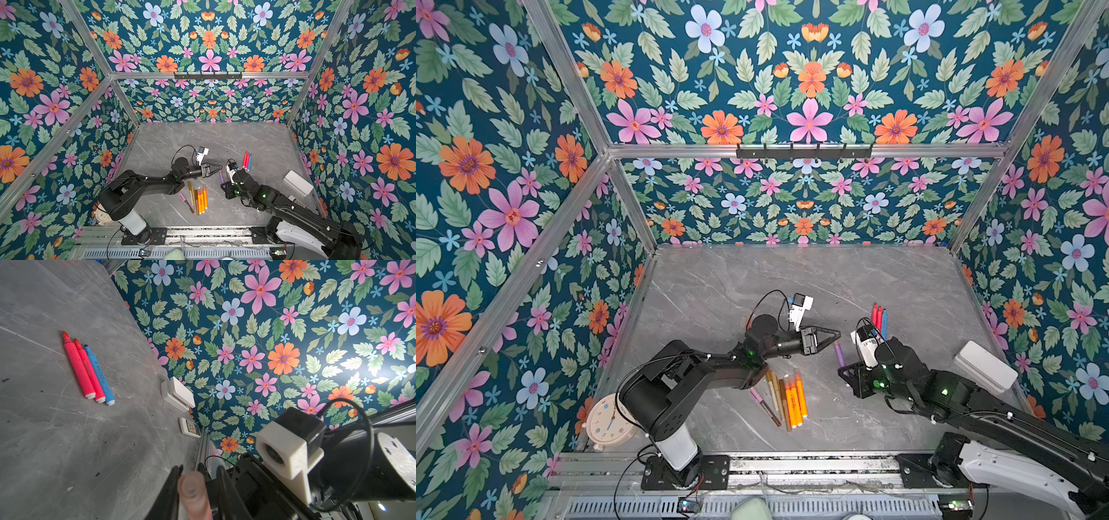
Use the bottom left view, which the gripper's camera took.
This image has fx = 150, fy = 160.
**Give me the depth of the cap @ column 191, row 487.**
0.074 m.

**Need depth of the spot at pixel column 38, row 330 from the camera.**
0.228 m.

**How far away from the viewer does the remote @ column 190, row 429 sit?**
0.529 m.

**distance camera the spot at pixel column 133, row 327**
0.509 m.

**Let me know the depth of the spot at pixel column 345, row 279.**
0.489 m.

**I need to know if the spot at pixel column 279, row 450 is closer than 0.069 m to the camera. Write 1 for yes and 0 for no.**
0

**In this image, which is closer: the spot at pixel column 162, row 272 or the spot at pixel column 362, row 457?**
The spot at pixel column 362, row 457.

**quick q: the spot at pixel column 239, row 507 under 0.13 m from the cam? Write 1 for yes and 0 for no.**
1

